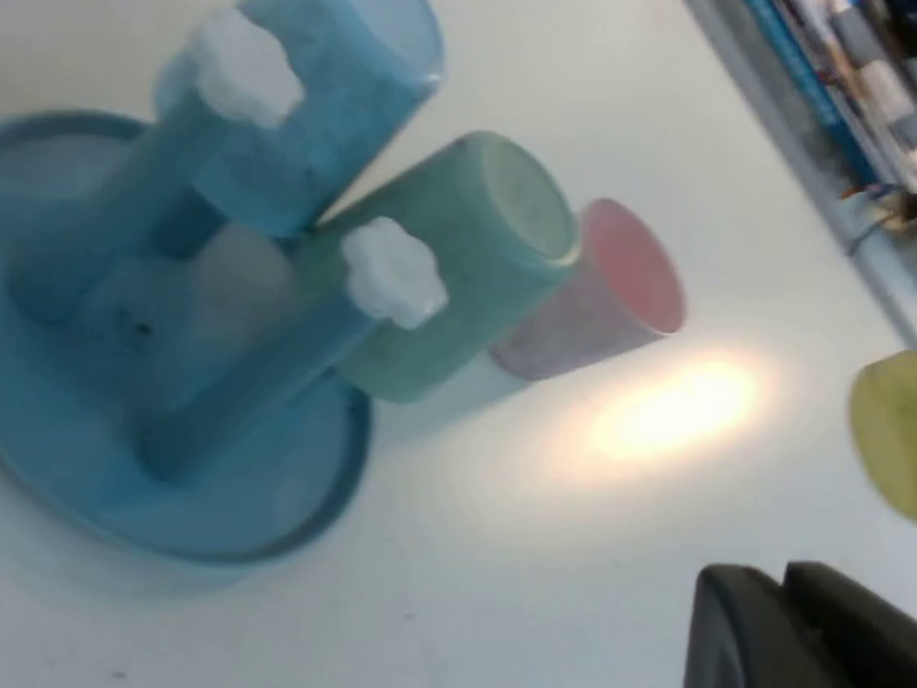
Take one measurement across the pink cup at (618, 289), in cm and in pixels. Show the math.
True size ≈ 7.1 cm
Opposite edges: (565, 371), (653, 237)
Size in the image = sqrt((653 - 565)^2 + (371 - 237)^2) = 160 px
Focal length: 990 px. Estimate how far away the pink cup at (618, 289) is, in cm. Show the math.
Distance from the camera = focal length * true size / size in the image = 990 * 7.1 / 160 = 43.9 cm
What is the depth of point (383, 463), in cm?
38.4
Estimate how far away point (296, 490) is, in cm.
36.1
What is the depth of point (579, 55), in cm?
64.1
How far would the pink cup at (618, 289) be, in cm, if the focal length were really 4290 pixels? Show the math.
Distance from the camera = focal length * true size / size in the image = 4290 * 7.1 / 160 = 190.4 cm
